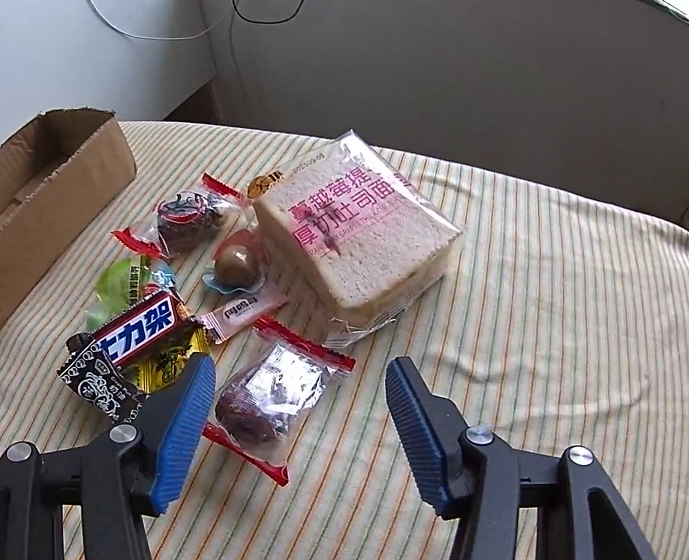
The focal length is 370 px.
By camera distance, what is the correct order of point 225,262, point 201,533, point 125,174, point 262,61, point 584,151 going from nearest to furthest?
point 201,533 → point 225,262 → point 125,174 → point 584,151 → point 262,61

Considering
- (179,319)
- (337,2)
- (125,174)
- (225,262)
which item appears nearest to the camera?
(179,319)

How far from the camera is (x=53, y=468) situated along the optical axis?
57 mm

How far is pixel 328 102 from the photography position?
0.667 meters

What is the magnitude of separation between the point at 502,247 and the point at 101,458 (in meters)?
0.242

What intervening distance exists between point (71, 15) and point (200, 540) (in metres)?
0.619

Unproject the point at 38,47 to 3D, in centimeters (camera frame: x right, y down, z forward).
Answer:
(-39.7, -31.4, 28.7)

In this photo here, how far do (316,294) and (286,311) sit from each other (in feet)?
0.074

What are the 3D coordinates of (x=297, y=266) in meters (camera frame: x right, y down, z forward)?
(-0.026, -0.008, 0.209)

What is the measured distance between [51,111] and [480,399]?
46.0 centimetres

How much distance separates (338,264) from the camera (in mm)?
189

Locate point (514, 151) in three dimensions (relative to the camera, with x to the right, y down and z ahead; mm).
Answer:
(333, -239, 625)

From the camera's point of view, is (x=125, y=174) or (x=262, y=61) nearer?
(x=125, y=174)

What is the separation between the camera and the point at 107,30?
38.6 centimetres

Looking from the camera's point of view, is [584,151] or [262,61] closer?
[584,151]

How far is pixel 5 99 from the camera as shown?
0.901 ft

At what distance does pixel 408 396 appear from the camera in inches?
3.86

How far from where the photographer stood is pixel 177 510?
0.138 m

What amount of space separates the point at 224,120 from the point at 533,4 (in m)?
0.701

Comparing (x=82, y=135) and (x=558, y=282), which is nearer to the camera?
(x=558, y=282)

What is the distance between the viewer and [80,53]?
1.181 feet

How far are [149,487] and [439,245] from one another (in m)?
0.167

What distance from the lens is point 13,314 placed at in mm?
195
